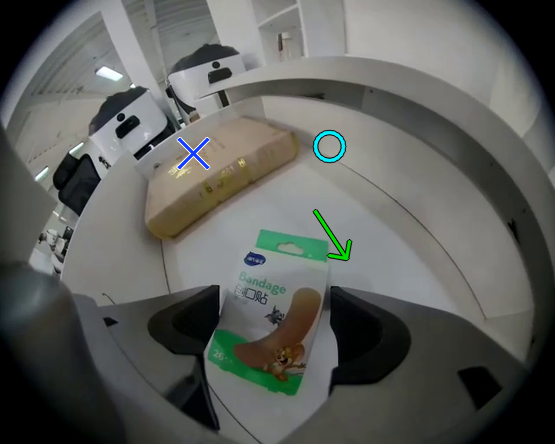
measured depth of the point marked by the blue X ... 17.5 cm
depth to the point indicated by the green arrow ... 10.9 cm
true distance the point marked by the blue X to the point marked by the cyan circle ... 20.3 cm
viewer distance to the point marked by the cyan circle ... 15.8 cm
